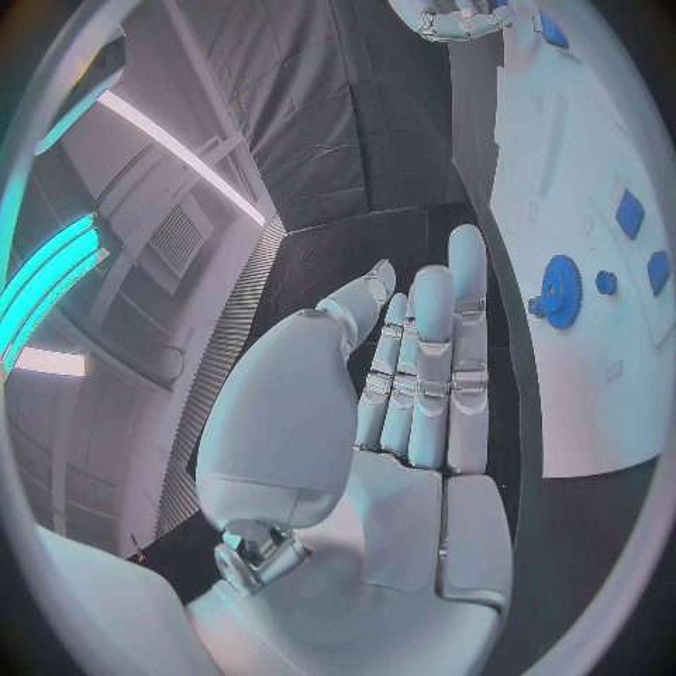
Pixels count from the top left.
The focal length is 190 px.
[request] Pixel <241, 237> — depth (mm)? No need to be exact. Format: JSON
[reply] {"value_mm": 1957}
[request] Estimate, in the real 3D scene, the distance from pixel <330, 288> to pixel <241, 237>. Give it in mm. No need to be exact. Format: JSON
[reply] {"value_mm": 1576}
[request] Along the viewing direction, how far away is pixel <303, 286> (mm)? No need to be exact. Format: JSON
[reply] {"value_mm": 1214}
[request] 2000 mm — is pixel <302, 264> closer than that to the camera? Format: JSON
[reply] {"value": true}
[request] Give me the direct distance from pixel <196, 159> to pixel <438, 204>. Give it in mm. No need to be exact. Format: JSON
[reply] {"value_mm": 1736}
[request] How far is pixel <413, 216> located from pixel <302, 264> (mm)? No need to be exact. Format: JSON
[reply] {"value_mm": 809}
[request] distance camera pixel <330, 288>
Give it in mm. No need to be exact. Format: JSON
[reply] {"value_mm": 1100}
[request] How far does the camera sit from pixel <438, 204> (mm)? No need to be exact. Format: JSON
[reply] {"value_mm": 1079}
